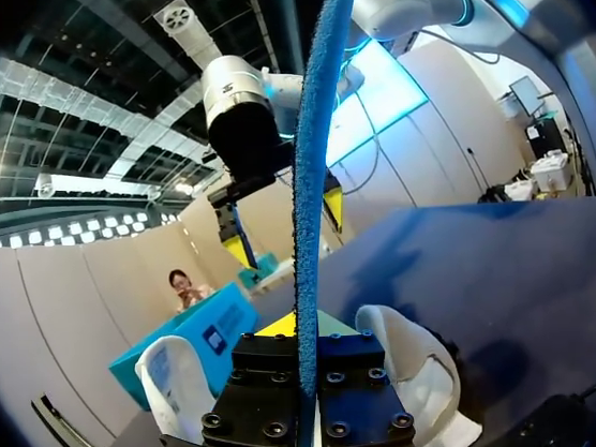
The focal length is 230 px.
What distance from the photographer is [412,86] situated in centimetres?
125.3

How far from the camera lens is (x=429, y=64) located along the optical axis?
1.66 meters

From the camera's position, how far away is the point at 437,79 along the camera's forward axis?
1680 millimetres

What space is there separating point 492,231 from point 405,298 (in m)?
0.19

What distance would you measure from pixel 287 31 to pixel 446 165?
4.86 meters

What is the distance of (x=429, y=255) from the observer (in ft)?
1.20

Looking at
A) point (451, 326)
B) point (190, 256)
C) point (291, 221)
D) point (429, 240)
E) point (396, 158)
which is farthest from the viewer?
point (190, 256)

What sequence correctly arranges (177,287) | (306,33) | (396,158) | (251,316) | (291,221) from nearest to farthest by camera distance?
(251,316) → (177,287) → (396,158) → (291,221) → (306,33)

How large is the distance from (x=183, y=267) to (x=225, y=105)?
2.62 m

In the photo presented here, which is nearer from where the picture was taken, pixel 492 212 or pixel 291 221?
pixel 492 212

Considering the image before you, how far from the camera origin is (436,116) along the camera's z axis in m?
1.78

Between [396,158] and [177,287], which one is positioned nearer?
[177,287]

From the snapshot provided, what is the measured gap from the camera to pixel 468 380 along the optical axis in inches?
4.26

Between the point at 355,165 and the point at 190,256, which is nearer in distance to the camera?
the point at 355,165

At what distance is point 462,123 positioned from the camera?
1709 millimetres

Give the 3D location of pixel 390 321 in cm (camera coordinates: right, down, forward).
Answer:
(4.5, 4.8, 9.7)

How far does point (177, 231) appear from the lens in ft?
8.53

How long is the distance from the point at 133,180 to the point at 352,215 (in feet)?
22.40

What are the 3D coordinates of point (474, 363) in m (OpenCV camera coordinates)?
(0.146, 0.118, 0.118)

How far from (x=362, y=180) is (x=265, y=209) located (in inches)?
41.03

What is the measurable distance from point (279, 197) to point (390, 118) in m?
1.35

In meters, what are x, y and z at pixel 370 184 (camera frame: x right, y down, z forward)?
(0.679, -0.365, 2.041)

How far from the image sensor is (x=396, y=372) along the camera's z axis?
79mm
